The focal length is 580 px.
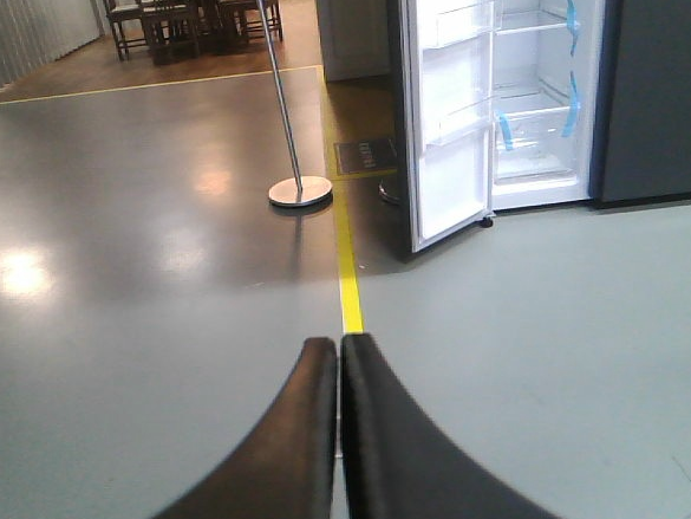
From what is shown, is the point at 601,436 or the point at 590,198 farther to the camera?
the point at 590,198

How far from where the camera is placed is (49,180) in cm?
302.8

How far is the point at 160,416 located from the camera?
142.5 cm

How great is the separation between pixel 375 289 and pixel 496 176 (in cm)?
65.5

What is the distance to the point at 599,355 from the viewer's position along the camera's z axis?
1425 millimetres

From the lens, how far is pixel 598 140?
194.9cm

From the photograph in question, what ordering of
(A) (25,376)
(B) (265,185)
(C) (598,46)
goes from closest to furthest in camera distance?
1. (A) (25,376)
2. (C) (598,46)
3. (B) (265,185)

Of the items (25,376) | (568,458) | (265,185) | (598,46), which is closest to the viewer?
(568,458)

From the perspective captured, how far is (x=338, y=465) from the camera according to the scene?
0.107 metres

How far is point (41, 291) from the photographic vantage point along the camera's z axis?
2026 mm

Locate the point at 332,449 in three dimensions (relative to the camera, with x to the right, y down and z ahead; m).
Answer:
(-0.002, 0.028, 0.087)

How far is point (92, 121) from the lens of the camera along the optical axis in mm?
3975

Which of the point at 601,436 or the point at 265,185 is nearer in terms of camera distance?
the point at 601,436

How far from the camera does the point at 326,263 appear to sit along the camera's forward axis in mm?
1950

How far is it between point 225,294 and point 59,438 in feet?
2.037

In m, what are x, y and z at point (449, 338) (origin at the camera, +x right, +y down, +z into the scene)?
(0.270, 0.205, 1.538)

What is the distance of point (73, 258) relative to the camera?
2.209 meters

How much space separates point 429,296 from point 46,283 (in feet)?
4.436

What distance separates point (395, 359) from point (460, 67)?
0.850 metres

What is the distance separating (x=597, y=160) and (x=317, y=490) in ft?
6.971

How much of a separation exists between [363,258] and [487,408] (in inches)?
29.51

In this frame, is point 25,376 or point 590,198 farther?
point 590,198

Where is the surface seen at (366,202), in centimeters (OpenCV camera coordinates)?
(8.4, -22.6, 231.2)
